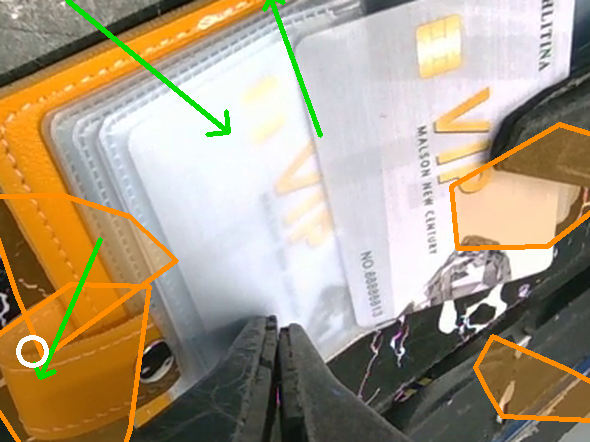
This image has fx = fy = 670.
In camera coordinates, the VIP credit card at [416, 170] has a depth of 6in.
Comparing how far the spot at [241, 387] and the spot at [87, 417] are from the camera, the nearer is the spot at [241, 387].
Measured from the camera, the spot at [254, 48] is 5in away.
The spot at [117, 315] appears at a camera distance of 5in.
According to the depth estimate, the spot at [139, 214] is 5in from the camera.
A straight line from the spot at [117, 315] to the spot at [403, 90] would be 3in long.
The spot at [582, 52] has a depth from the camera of 6in.
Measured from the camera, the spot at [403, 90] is 5in away.
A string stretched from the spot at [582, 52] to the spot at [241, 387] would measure 4in.
